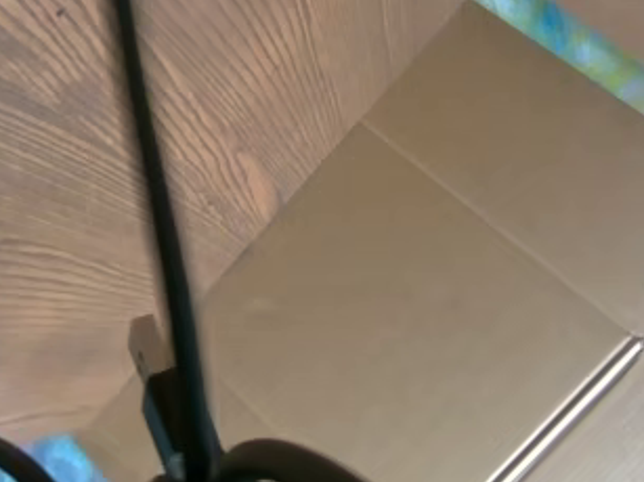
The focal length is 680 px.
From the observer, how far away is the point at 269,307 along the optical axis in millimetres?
905

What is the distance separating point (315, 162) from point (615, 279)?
387 millimetres

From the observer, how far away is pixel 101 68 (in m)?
0.414

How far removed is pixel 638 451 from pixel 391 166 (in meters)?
0.445

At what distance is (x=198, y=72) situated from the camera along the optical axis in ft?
1.682

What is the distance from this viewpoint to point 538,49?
3.016 feet

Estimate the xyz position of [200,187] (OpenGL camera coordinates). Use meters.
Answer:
(-0.120, 0.052, -0.662)

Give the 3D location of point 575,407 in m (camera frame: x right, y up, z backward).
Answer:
(0.295, -0.198, -0.847)

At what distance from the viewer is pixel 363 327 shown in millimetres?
886

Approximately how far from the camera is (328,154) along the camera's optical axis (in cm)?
92.1

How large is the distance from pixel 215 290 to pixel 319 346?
6.33 inches

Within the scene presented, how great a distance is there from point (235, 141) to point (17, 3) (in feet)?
1.099

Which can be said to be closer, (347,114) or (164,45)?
(164,45)

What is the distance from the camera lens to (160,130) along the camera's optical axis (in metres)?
0.525

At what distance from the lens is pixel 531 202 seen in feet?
2.912

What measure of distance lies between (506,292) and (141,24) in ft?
1.963

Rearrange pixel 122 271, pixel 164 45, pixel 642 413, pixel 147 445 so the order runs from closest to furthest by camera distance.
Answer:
1. pixel 164 45
2. pixel 122 271
3. pixel 642 413
4. pixel 147 445

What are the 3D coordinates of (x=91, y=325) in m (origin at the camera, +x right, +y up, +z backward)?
(-0.239, -0.088, -0.678)

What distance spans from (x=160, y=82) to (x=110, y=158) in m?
0.068

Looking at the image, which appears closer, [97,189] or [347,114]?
[97,189]

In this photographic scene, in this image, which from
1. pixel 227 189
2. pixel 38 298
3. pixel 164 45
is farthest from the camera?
pixel 227 189

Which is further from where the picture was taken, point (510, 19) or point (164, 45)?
point (510, 19)

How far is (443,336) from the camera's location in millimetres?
874
